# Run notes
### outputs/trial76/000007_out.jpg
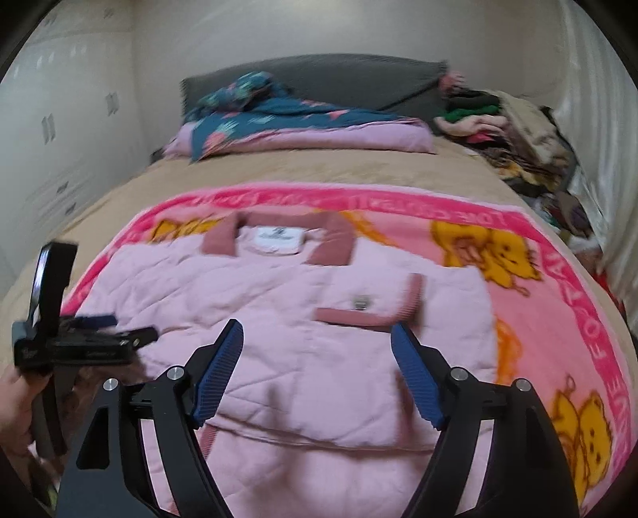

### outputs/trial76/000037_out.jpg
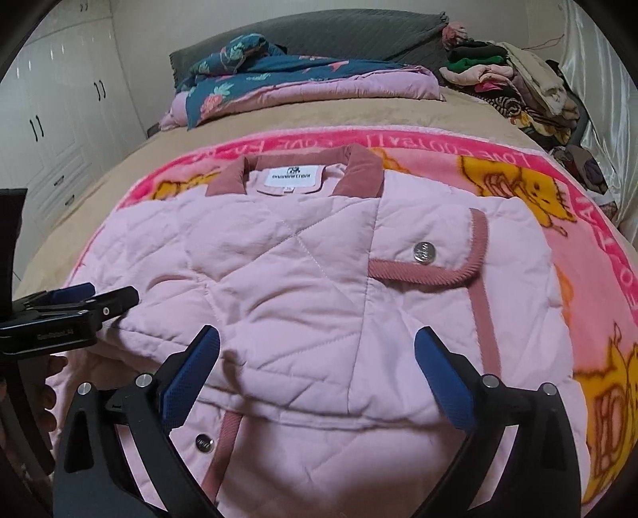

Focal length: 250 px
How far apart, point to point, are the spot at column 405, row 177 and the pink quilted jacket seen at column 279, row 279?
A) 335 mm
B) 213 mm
B) 213 mm

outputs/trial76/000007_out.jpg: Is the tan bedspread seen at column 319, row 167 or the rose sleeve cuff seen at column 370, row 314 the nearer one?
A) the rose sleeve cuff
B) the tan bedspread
A) the rose sleeve cuff

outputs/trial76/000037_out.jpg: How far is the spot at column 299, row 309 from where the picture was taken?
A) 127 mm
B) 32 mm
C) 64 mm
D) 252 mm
A) 127 mm

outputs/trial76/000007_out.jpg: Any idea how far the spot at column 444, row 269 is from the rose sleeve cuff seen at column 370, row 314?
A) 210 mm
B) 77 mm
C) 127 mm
C) 127 mm

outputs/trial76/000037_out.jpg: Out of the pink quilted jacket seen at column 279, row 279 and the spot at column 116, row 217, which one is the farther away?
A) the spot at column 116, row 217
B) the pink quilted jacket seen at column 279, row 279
A) the spot at column 116, row 217

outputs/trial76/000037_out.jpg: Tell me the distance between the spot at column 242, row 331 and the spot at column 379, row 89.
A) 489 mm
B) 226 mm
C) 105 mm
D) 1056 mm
D) 1056 mm

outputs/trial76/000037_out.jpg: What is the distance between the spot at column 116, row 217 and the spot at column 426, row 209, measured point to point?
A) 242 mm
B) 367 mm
B) 367 mm

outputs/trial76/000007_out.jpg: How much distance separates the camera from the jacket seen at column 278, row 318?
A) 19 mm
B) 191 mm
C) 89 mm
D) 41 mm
B) 191 mm

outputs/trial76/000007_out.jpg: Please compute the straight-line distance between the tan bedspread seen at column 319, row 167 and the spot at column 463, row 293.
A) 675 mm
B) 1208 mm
A) 675 mm

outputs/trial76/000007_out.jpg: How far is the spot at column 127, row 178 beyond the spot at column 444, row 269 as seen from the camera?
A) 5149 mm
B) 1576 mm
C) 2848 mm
B) 1576 mm

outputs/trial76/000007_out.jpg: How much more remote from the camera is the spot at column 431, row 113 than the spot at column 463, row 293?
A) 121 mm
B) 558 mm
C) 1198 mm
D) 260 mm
C) 1198 mm

